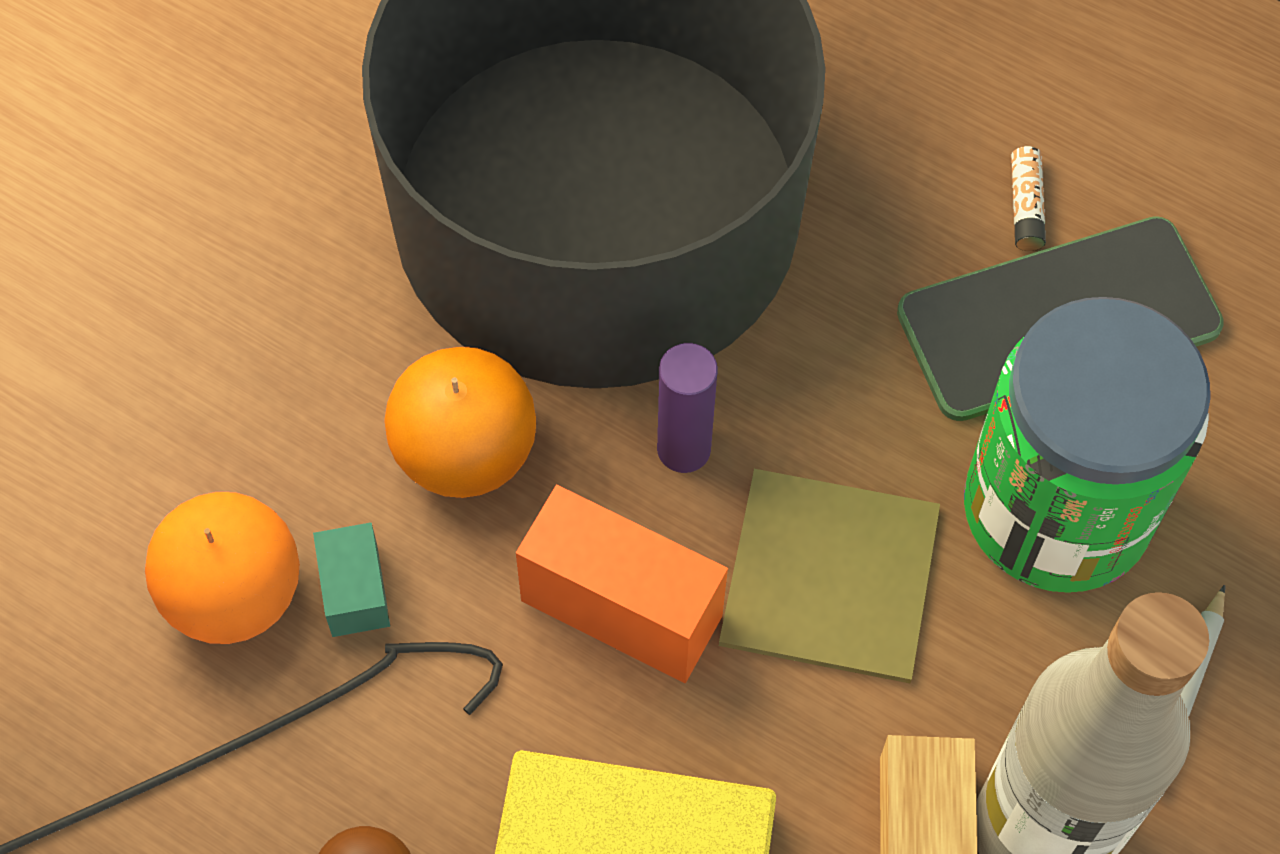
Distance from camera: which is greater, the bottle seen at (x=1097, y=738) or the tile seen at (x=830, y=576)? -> The tile
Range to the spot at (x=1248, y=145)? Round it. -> 109 cm
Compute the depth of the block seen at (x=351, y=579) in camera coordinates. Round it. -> 96 cm
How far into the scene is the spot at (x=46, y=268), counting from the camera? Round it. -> 106 cm
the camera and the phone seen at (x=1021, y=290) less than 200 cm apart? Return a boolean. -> True
